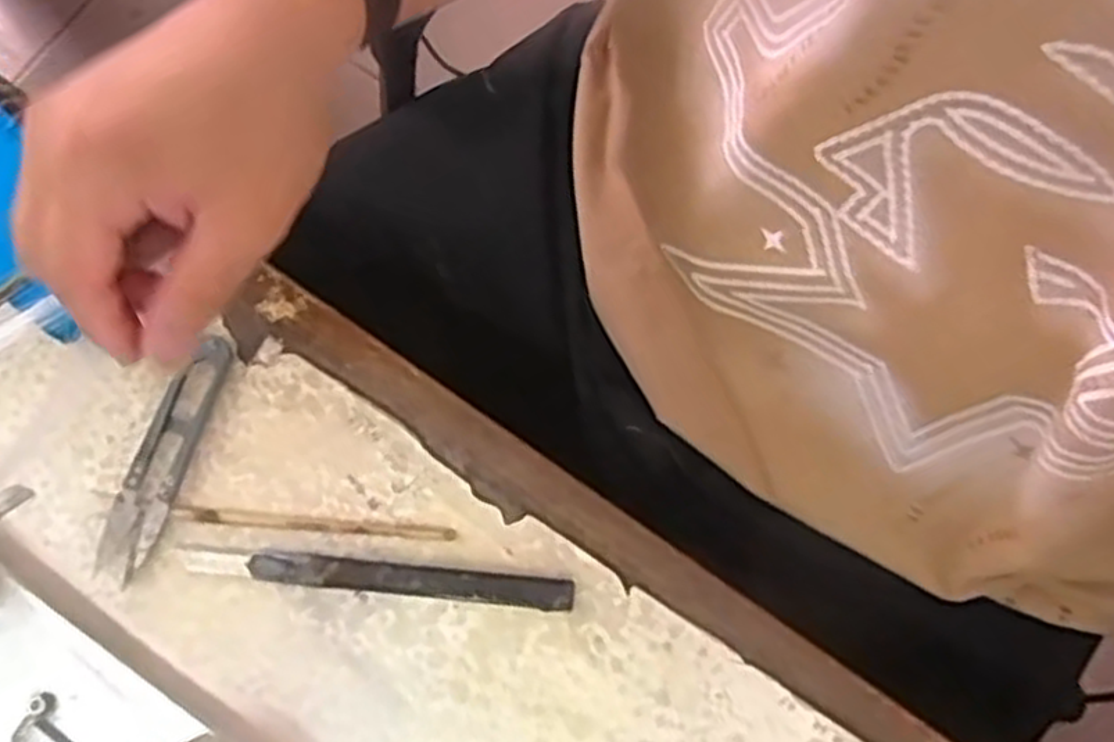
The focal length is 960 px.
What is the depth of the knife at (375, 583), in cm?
37.9
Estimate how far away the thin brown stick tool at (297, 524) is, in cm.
38.8
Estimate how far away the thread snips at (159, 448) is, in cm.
40.0
